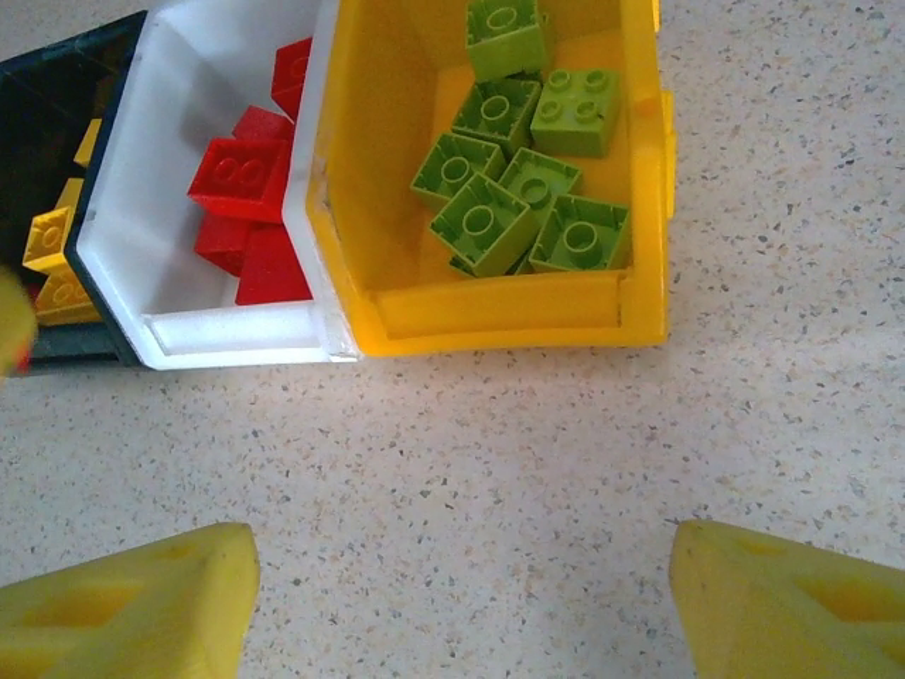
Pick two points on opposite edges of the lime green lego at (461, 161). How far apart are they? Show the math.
Real span: about 4.1 cm
Opposite edges: (412, 189), (492, 144)
Span in pixels = sqrt((492 - 412)^2 + (189 - 144)^2) = 92 px
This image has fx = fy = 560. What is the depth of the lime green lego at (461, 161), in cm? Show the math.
Distance = focal length * real span / span in pixels = 560 * 4.1 / 92 = 25.0 cm
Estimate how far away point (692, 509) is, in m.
0.195
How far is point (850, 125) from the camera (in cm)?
21.6
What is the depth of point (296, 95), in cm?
27.6
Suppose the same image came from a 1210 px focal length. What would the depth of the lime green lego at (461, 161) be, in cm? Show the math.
Distance = focal length * real span / span in pixels = 1210 * 4.1 / 92 = 53.9 cm
